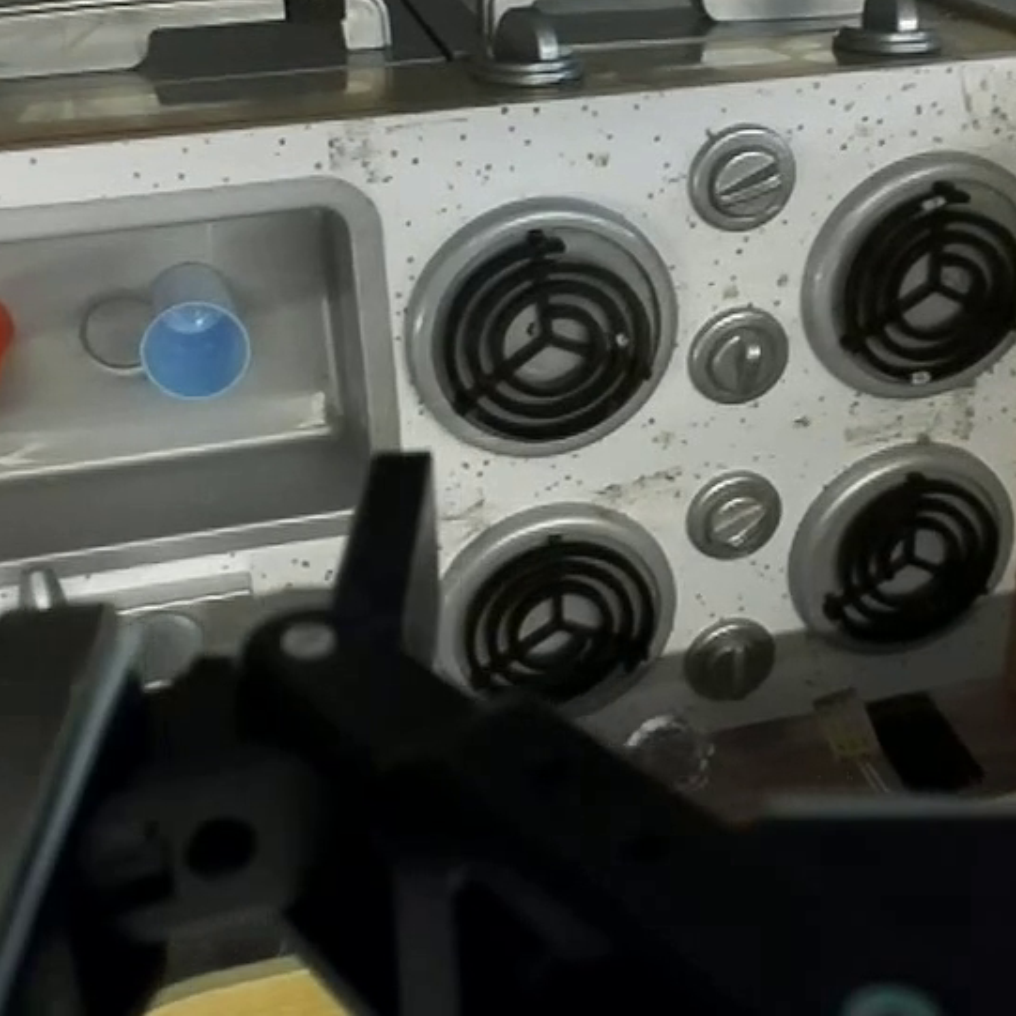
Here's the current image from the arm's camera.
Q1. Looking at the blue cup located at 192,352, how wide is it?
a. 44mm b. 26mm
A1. a.

